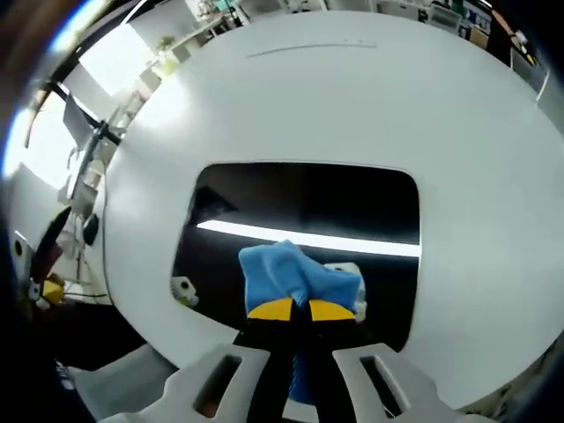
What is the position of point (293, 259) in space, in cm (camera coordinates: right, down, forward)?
(0.1, 2.8, 11.8)

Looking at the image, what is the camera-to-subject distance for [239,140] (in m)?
0.206

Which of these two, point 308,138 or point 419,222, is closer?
point 419,222

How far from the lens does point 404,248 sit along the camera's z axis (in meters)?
0.123

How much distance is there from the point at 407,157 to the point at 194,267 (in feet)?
0.774

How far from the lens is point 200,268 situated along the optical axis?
160 mm

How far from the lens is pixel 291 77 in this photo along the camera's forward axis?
231 mm

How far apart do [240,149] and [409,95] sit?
0.771 ft

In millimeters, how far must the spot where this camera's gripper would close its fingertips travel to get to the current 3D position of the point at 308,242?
38

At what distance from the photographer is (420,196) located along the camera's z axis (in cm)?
13.5

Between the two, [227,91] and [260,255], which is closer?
[260,255]

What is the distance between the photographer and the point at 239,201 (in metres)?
0.172

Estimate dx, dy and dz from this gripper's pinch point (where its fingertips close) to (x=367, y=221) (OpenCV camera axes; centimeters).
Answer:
(4.7, -5.1, 0.9)

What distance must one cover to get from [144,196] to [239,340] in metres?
0.285

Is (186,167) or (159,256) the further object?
(186,167)

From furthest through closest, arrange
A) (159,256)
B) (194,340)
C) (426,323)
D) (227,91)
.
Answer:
(227,91) → (159,256) → (194,340) → (426,323)

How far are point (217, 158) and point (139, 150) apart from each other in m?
0.283

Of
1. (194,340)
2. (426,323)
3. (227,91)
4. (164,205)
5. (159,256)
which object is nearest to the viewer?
(426,323)

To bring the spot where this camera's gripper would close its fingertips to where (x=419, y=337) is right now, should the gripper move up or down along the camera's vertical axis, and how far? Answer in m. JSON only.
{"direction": "down", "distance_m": 0.043}

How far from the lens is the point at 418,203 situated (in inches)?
5.13

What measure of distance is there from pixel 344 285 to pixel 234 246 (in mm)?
99

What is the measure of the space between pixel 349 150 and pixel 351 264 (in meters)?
0.107

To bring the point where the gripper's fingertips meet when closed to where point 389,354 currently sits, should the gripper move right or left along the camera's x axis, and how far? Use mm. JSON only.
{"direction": "right", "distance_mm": 27}

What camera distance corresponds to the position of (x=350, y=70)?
211 millimetres

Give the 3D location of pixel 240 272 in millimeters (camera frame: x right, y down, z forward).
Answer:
(-44, 48, 149)

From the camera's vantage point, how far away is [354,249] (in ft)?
0.436

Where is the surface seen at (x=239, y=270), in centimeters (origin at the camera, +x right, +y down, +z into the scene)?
(-4.5, 4.6, 15.0)
